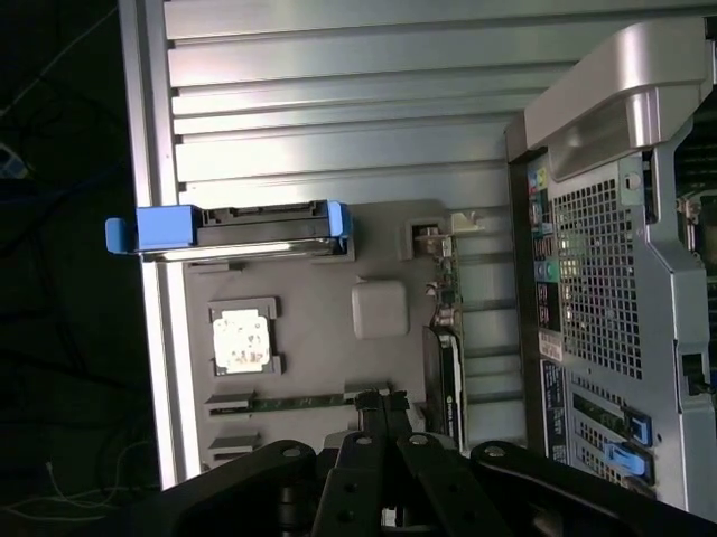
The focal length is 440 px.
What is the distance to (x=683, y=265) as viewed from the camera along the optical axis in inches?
8.14

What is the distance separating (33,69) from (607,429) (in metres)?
1.52

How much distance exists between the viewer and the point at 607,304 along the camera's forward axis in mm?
259

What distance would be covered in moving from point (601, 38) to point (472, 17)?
109 millimetres

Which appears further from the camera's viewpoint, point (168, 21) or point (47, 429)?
point (47, 429)

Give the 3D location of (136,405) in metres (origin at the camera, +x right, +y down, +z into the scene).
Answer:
(-0.609, 0.363, 1.204)

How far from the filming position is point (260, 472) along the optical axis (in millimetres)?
93

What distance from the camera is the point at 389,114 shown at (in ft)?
1.21

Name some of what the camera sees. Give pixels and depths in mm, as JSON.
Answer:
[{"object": "thin dark card", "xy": [445, 357], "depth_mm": 292}, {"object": "memory stick", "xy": [297, 402], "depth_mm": 351}, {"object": "blue caddy", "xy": [229, 231], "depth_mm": 215}, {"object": "CPU", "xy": [241, 338], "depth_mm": 348}]

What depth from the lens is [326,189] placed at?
369 millimetres

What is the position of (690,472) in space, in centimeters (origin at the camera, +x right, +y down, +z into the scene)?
(15.8, 9.4, 20.6)

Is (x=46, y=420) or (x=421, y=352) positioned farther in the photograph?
(x=46, y=420)

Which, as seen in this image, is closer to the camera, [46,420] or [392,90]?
[392,90]

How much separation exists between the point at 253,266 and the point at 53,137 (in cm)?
116.2

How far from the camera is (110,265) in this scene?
1.18 m

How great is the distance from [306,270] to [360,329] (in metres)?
0.14

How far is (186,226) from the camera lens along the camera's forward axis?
20.9 cm

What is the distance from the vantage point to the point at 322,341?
0.36 metres
